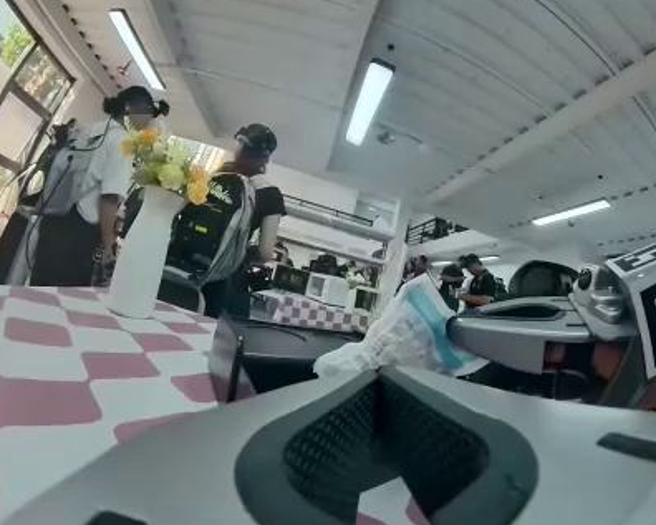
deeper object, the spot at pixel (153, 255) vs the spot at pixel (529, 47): the spot at pixel (529, 47)
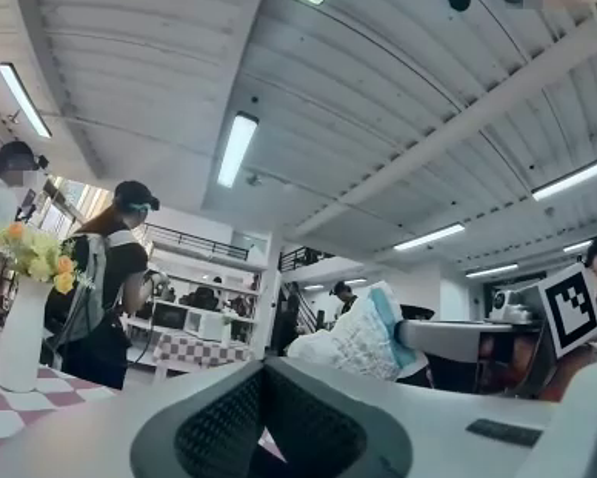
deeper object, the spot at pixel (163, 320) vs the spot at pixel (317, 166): the spot at pixel (317, 166)
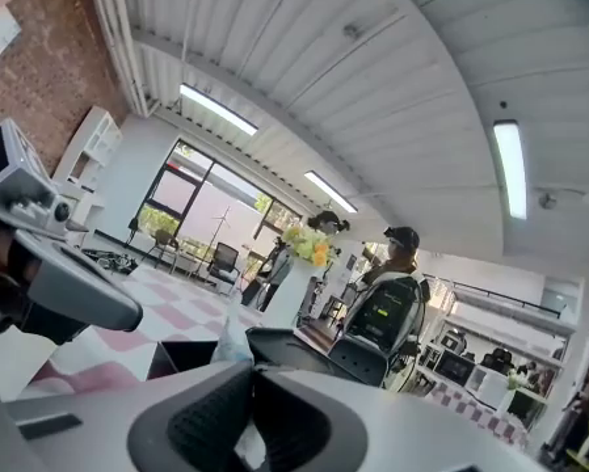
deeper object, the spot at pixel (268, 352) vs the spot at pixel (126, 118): the spot at pixel (126, 118)
